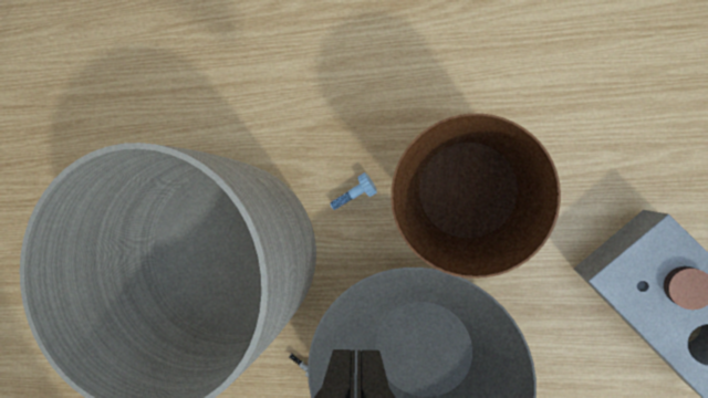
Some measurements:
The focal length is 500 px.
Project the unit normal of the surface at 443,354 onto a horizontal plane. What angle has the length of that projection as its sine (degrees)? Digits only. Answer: 0
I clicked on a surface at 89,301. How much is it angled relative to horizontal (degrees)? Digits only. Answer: 88
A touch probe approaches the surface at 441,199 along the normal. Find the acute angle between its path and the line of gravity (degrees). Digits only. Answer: 0
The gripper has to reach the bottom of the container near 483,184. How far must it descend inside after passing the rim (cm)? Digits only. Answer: 13.3
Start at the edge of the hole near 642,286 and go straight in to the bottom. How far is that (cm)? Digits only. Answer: 0.7
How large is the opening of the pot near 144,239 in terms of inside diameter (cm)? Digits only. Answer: 16.6
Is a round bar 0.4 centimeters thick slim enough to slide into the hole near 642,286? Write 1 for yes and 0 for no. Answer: 1
